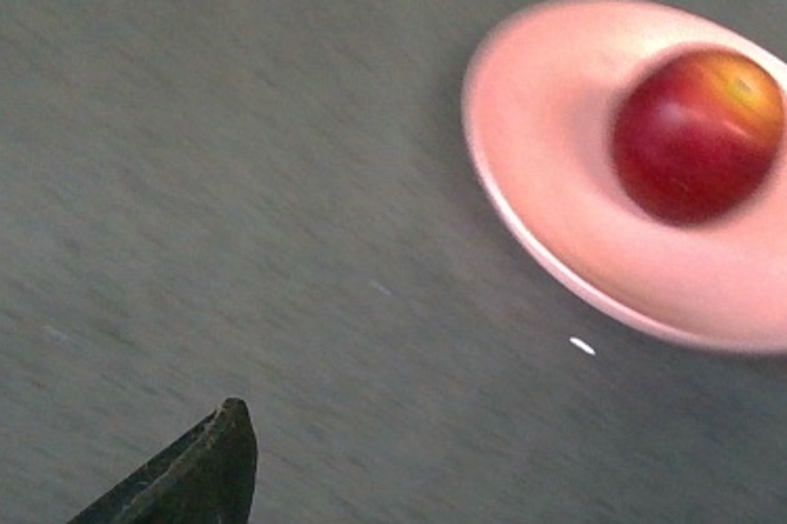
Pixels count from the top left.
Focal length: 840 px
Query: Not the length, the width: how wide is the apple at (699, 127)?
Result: My estimate is 8.2 cm.
